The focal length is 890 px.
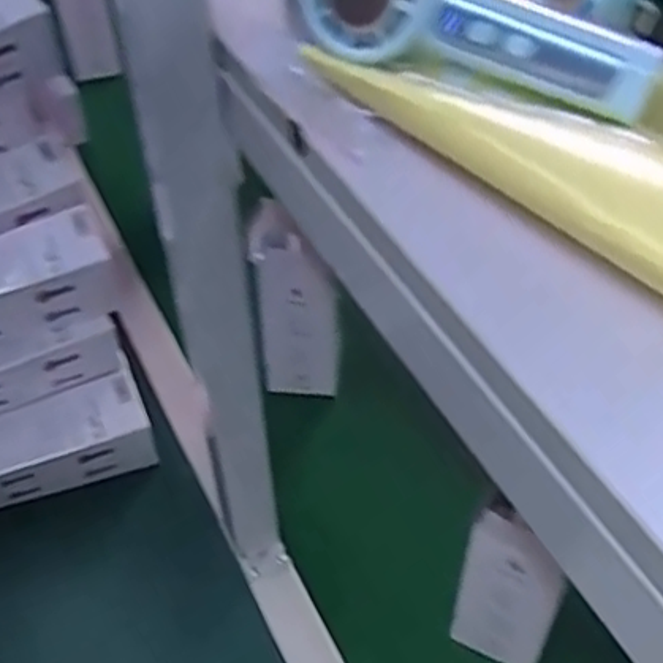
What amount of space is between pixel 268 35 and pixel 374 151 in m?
0.13

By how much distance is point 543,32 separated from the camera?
0.37 meters

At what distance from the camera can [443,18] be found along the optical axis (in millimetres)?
386

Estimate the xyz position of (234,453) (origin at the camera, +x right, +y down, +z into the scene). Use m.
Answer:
(-0.089, 0.112, 0.806)

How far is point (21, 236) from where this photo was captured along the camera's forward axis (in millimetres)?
812

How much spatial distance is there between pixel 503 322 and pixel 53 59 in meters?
0.73

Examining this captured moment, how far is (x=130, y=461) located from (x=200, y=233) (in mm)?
264

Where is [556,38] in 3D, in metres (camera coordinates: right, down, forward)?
(0.090, -0.117, 0.373)

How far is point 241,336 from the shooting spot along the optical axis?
77.3 cm

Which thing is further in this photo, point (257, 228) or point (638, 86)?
point (257, 228)

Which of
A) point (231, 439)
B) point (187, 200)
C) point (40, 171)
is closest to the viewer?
point (187, 200)

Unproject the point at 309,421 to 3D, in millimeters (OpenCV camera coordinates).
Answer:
(-25, 99, 967)

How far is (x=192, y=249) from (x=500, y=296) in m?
0.46

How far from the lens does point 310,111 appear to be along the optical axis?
0.41 m

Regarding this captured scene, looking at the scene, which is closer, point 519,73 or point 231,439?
point 519,73

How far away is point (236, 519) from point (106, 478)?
6.11 inches

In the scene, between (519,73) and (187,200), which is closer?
(519,73)

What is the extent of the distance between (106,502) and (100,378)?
0.13m

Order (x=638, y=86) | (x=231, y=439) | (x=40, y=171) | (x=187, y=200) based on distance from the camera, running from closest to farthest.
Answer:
1. (x=638, y=86)
2. (x=187, y=200)
3. (x=231, y=439)
4. (x=40, y=171)

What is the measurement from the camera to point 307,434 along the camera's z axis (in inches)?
38.20

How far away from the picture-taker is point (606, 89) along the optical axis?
14.68 inches

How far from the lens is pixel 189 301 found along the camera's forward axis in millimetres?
753

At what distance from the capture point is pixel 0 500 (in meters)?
0.84
